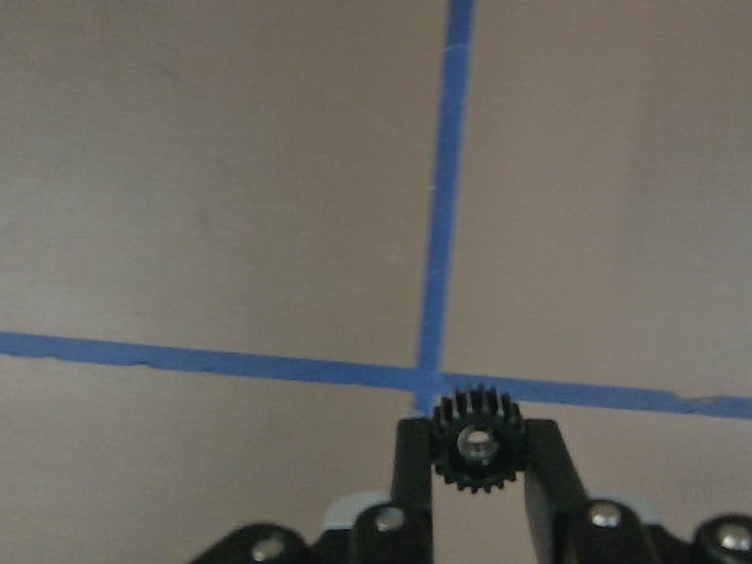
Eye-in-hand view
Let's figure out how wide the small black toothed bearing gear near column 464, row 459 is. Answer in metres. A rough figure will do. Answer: Something like 0.02 metres.
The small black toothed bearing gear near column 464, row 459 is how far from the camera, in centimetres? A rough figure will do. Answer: Somewhere near 14 centimetres.
